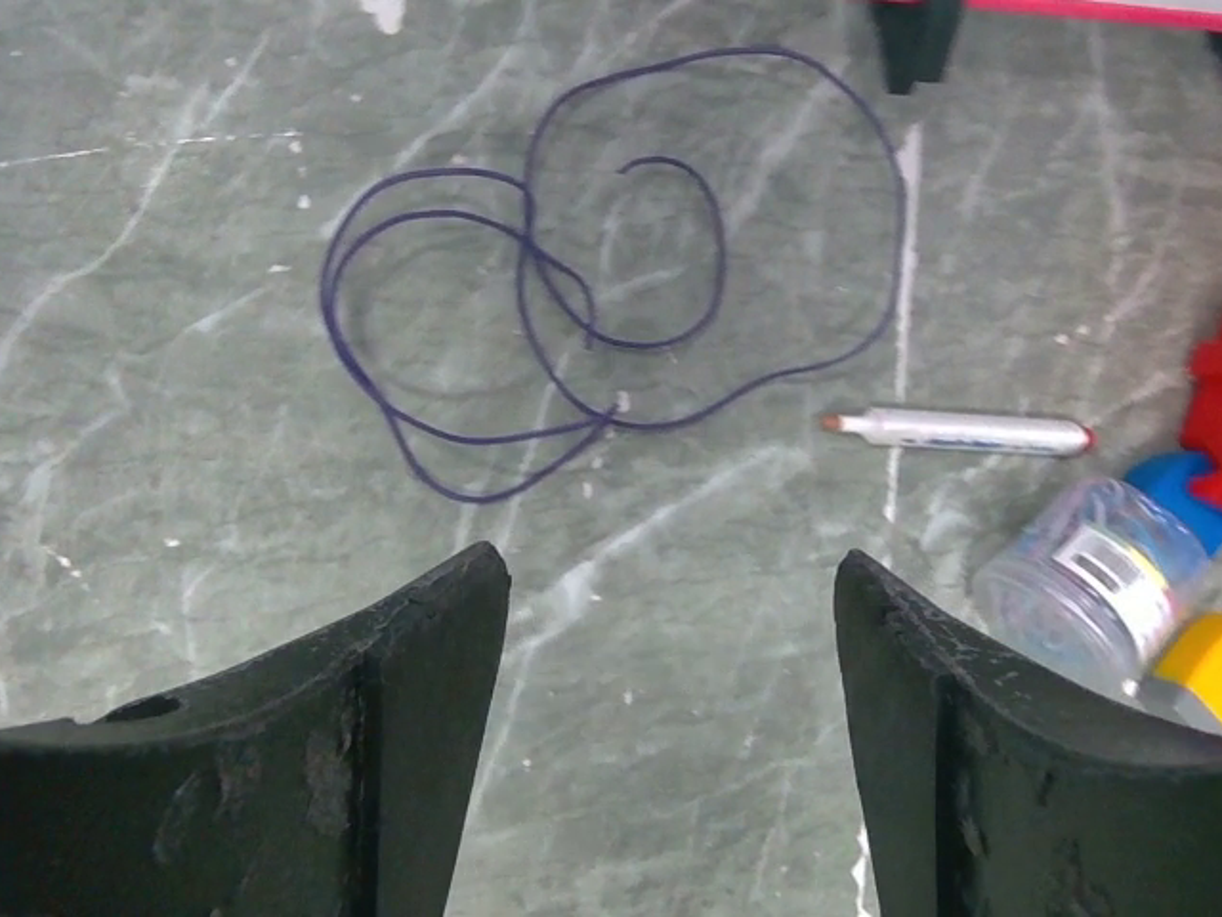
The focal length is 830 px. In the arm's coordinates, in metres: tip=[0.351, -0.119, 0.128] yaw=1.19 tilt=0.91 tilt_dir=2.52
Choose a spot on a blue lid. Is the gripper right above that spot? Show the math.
Blue lid: at (1167, 472)
Spot straight below the gripper: (571, 512)
Offset right in the picture ≈ 0.225 m
Offset up in the picture ≈ 0.014 m
Picture right, in the arm's axes = (cos(yaw), sin(yaw)) = (cos(1.19), sin(1.19)) = (0.372, 0.928)
Picture up, in the arm's axes = (-sin(yaw), cos(yaw)) = (-0.928, 0.372)
Move = offset right × picture right + offset up × picture up = 0.225 × (0.372, 0.928) + 0.014 × (-0.928, 0.372) = (0.071, 0.214) m
Goal = tip + move = (0.351, -0.119) + (0.071, 0.214) = (0.422, 0.095) m
Distance to move = √(0.071² + 0.214²) = 0.225 m
Lined up (within 0.02 m)? 0.225 ≥ 0.02, so no
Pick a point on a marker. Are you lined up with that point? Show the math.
Marker: at (1011, 434)
Spot straight below the gripper: (571, 512)
Offset right in the picture ≈ 0.158 m
Offset up in the picture ≈ 0.027 m
Picture right, in the arm's axes = (cos(yaw), sin(yaw)) = (cos(1.19), sin(1.19)) = (0.372, 0.928)
Picture up, in the arm's axes = (-sin(yaw), cos(yaw)) = (-0.928, 0.372)
Move = offset right × picture right + offset up × picture up = 0.158 × (0.372, 0.928) + 0.027 × (-0.928, 0.372) = (0.034, 0.157) m
Goal = tip + move = (0.351, -0.119) + (0.034, 0.157) = (0.385, 0.038) m
Distance to move = √(0.034² + 0.157²) = 0.161 m
Lined up (within 0.02 m)? 0.161 ≥ 0.02, so no
